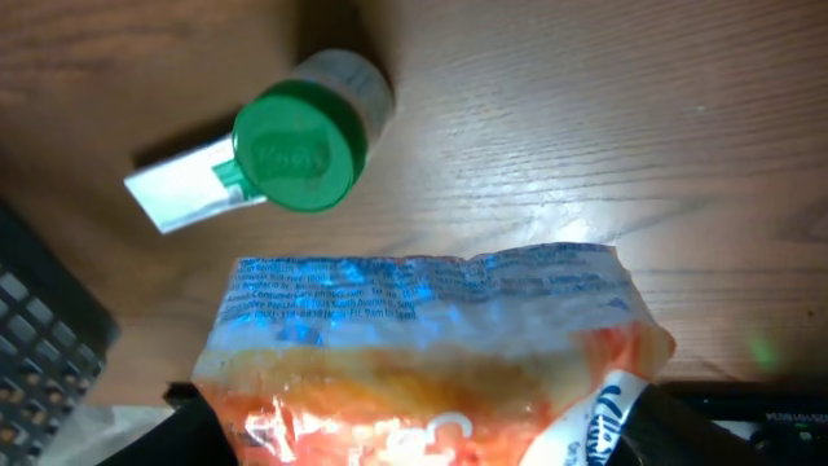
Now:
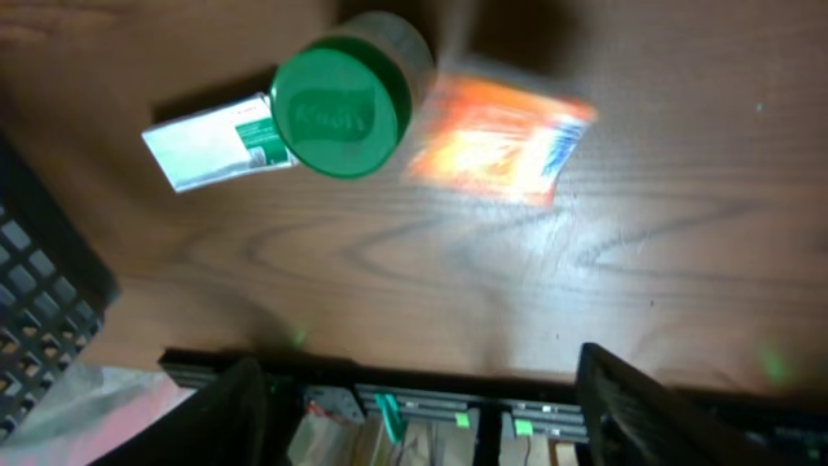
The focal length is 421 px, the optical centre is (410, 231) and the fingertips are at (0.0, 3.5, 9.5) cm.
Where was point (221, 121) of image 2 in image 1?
[197, 163]
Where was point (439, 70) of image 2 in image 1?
[397, 97]
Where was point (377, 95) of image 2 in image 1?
[329, 133]
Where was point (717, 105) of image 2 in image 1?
[661, 109]
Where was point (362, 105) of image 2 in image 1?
[317, 143]
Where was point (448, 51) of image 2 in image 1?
[403, 79]
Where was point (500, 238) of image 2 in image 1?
[477, 251]
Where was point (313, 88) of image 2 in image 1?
[271, 131]
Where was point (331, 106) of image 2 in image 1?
[289, 147]
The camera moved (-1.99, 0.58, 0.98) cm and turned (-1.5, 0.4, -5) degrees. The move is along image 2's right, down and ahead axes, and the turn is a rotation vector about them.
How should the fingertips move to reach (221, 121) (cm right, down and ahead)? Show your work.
Same point in image 1: (197, 163)
Lens distortion: small
With the camera's turn undone = (197, 163) rotated by (1.5, -0.4, 5) degrees = (199, 133)
Shift in x = 199 - 221 = -22 px
Pixels from centre = 199 - 410 = -211 px
Depth = (focal length × move right - pixels from centre × move ahead) / shift = (421 × (-1.99) - (-211) × 0.98) / (-22) = (-837.79 - (-206.78)) / (-22) = -631.01 / (-22) = 28.7 cm
Right of the camera = (x - centre x) × depth / focal length = (221 - 410) × 28.7 / 421 = -12.9 cm
Down from the camera = (y - centre y) × depth / focal length = (121 - 231) × 28.7 / 421 = -7.5 cm
Offset = (right, down, depth) - fingertips = (-12.9, -7.5, 28.7) - (0.0, 3.5, 9.5) = (-12.9, -11.0, 19.2) cm
Between the fingers? no
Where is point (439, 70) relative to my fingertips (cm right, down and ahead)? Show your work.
Same point in image 1: (397, 97)
Lens distortion: small
With the camera's turn undone = (397, 97) rotated by (1.5, -0.4, 5) degrees = (406, 84)
Shift in x = 406 - 439 = -33 px
Pixels from centre = 406 - 410 = -4 px
Depth = (focal length × move right - pixels from centre × move ahead) / shift = (421 × (-1.99) - (-4) × 0.98) / (-33) = (-837.79 - (-3.92)) / (-33) = -833.87 / (-33) = 25.3 cm
Right of the camera = (x - centre x) × depth / focal length = (439 - 410) × 25.3 / 421 = 1.7 cm
Down from the camera = (y - centre y) × depth / focal length = (70 - 231) × 25.3 / 421 = -9.7 cm
Offset = (right, down, depth) - fingertips = (1.7, -9.7, 25.3) - (0.0, 3.5, 9.5) = (1.7, -13.2, 15.8) cm
Between the fingers? no
